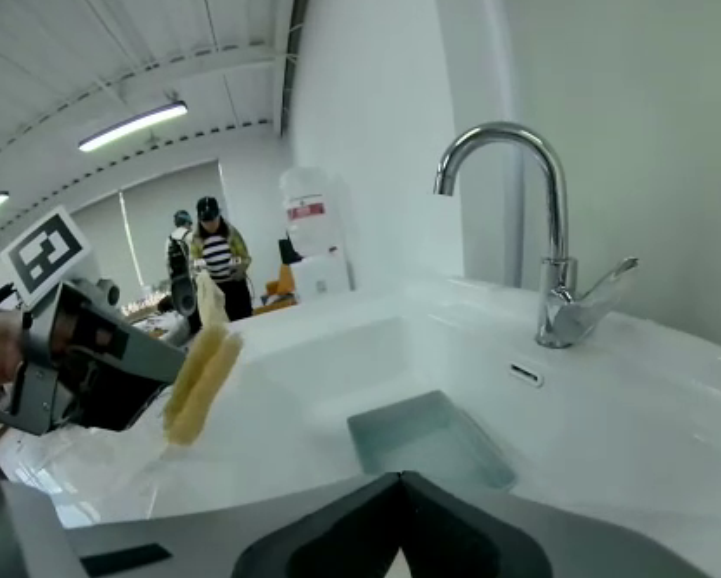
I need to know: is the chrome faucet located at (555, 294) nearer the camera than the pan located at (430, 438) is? yes
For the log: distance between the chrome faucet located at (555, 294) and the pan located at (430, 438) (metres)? Approximately 0.262 metres.
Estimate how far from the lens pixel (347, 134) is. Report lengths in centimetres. 112.5 centimetres from the camera.
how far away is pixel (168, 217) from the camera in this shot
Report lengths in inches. That's 149.9 inches.
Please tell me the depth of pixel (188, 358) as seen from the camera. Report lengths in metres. It's about 0.187 metres away.
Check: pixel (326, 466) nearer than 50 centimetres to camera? yes
